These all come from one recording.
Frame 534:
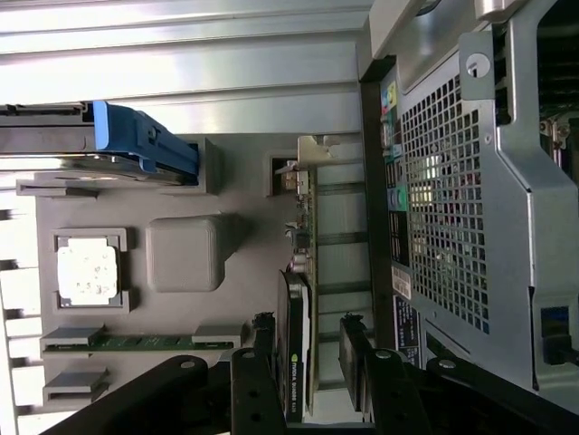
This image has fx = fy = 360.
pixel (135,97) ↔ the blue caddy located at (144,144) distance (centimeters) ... 16.7
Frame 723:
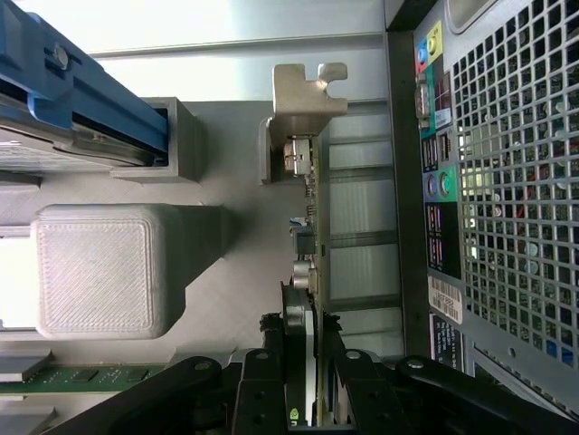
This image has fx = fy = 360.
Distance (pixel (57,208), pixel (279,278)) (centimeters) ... 15.3
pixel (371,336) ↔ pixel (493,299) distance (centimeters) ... 9.2
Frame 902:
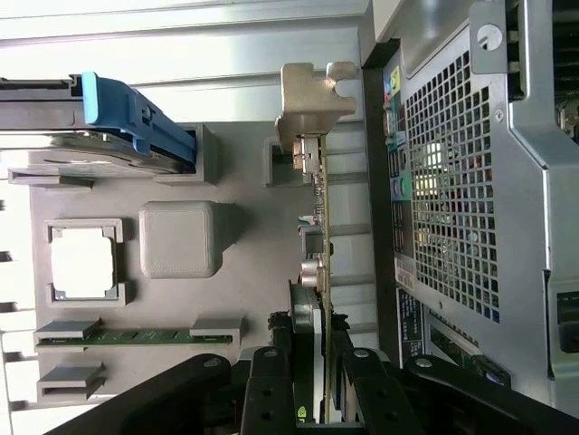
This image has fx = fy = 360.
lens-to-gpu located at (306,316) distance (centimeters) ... 14.1
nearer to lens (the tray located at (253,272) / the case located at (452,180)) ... case
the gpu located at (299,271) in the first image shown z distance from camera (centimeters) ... 21.2
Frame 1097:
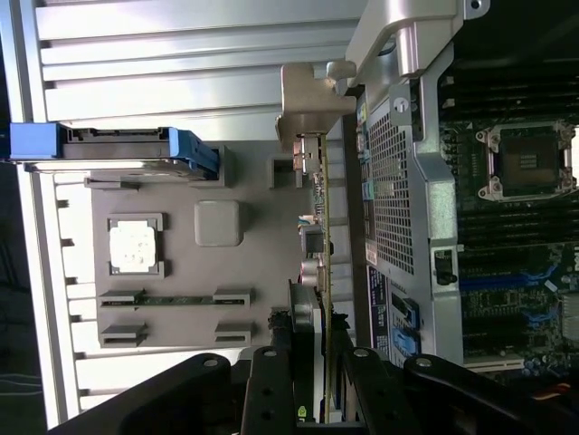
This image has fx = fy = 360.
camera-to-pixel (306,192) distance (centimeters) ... 36.2
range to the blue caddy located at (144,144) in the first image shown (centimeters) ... 14.0
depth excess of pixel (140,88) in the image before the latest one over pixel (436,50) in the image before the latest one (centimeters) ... 9.1
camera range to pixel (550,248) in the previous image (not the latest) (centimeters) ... 11.0
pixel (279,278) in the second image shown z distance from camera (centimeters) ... 21.5
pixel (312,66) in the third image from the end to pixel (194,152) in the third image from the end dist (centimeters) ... 8.7
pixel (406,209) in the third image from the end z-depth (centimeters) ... 20.1
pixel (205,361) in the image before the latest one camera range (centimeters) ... 10.2
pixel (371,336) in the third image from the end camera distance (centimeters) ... 22.1
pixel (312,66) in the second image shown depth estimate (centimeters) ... 21.3
